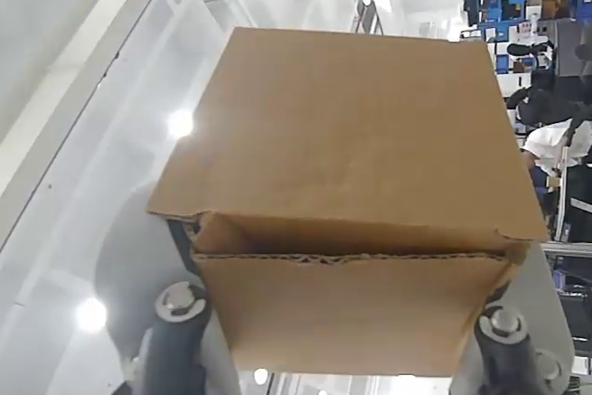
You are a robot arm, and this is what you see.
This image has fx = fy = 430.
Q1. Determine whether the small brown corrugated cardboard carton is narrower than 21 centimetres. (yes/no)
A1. Yes.

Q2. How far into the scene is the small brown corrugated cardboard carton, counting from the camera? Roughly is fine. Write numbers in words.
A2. Nine centimetres.

